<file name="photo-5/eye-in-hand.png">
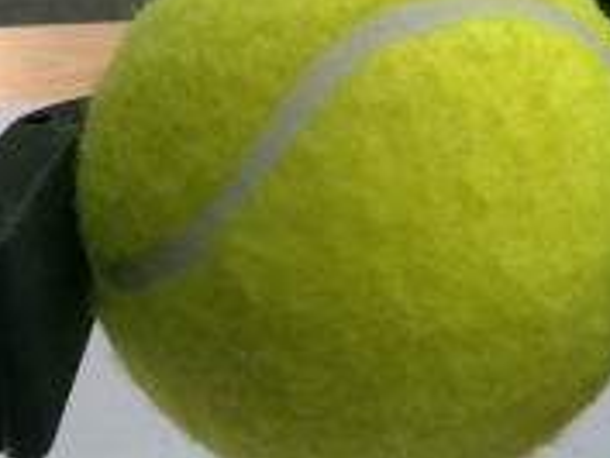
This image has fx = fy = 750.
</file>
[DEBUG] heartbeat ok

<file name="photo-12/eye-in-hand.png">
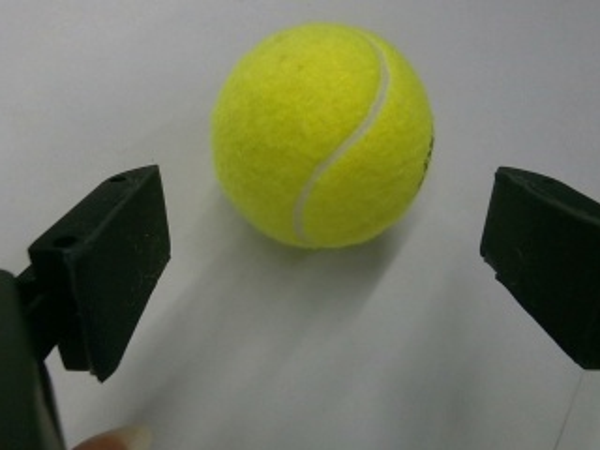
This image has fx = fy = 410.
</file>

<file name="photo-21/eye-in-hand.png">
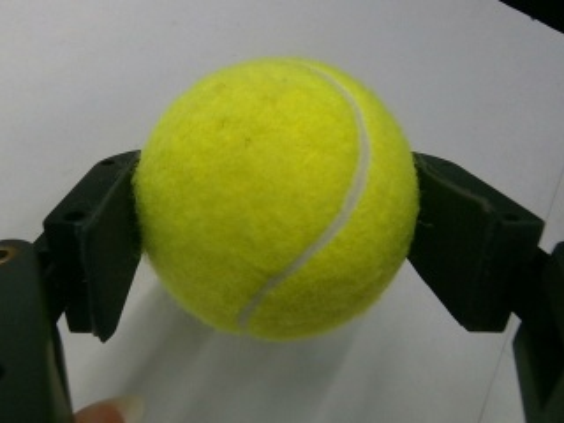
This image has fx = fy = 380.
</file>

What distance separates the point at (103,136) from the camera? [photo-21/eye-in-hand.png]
I'd say 156 millimetres.
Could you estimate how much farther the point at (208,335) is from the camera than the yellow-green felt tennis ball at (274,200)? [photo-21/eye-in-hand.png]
Estimated 54 millimetres.
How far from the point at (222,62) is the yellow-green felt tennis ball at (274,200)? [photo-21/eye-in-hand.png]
approx 145 millimetres
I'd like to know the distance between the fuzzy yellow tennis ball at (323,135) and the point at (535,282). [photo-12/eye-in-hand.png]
Around 56 millimetres, point to point.
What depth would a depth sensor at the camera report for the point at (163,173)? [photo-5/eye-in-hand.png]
76 millimetres, roughly.
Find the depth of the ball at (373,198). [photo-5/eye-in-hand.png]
I'd say 68 millimetres.
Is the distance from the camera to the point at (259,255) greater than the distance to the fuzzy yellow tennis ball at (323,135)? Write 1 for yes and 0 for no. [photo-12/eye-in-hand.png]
1
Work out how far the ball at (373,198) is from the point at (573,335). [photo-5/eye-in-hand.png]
That's roughly 25 millimetres.
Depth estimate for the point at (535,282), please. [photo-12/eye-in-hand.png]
About 85 millimetres.
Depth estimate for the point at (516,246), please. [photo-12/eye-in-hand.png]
The depth is 89 millimetres.
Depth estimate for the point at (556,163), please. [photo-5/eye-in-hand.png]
Roughly 70 millimetres.
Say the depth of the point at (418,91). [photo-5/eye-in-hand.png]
Looks like 67 millimetres.
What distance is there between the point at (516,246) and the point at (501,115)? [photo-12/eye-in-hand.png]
~131 millimetres
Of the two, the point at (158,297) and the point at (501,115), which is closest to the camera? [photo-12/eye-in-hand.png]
It's the point at (158,297).
